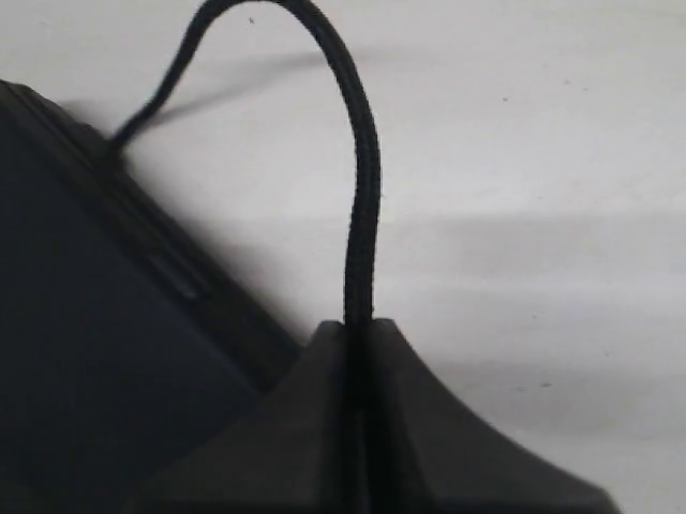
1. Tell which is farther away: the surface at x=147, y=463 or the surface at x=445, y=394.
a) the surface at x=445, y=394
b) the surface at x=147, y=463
b
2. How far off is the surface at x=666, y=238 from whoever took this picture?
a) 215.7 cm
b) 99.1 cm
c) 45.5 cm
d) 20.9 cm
d
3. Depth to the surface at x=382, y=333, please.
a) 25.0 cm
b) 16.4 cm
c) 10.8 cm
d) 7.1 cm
c
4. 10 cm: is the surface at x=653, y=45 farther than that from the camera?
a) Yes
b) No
a
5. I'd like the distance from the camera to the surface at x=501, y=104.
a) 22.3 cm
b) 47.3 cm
a
